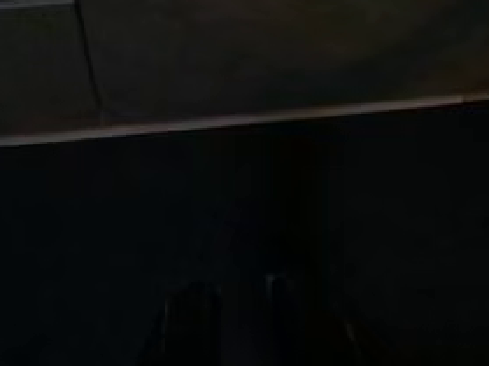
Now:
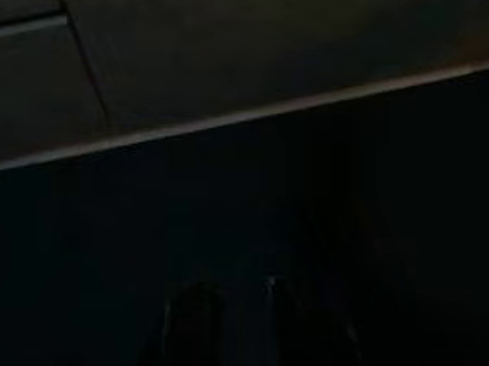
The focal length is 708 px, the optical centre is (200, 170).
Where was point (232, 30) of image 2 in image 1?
[240, 32]
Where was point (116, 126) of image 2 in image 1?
[104, 118]
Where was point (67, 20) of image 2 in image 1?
[74, 0]
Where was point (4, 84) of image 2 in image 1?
out of view
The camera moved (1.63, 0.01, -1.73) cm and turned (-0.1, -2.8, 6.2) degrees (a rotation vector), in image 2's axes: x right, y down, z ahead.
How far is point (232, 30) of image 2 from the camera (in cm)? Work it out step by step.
Same point in image 1: (240, 32)
Lens distortion: small
With the camera's turn undone = (240, 32) rotated by (0.1, 2.8, -6.2) degrees = (259, 25)
Parallax in x = 259 - 232 = 27 px
Pixels from centre = 259 - 200 = 59 px
Depth = (focal length × move right - pixels from centre × move ahead) / parallax = (708 × 1.63 - 59 × (-1.73)) / 27 = (1154.04 - (-102.07)) / 27 = 1256.11 / 27 = 46.5 cm
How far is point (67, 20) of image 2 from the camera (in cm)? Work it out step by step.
Same point in image 1: (74, 0)
Lens distortion: small
With the camera's turn undone = (74, 0) rotated by (0.1, 2.8, -6.2) degrees = (92, 13)
Parallax in x = 92 - 67 = 25 px
Pixels from centre = 92 - 200 = -108 px
Depth = (focal length × move right - pixels from centre × move ahead) / parallax = (708 × 1.63 - (-108) × (-1.73)) / 25 = (1154.04 - 186.84) / 25 = 967.2 / 25 = 38.7 cm
